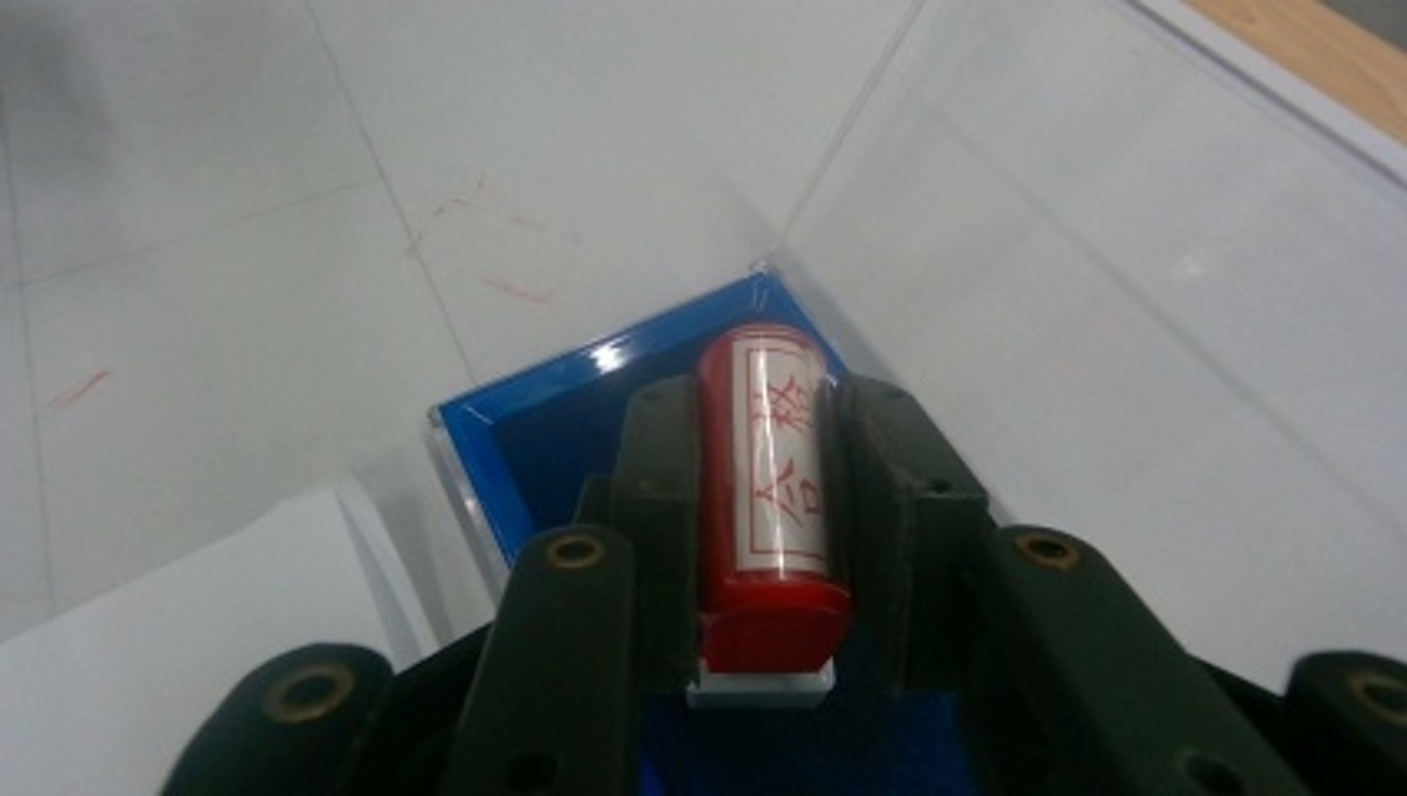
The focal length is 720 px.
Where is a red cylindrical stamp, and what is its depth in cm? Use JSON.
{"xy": [774, 598], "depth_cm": 8.2}
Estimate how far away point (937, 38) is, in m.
0.257
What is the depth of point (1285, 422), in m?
0.177
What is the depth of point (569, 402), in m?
0.153
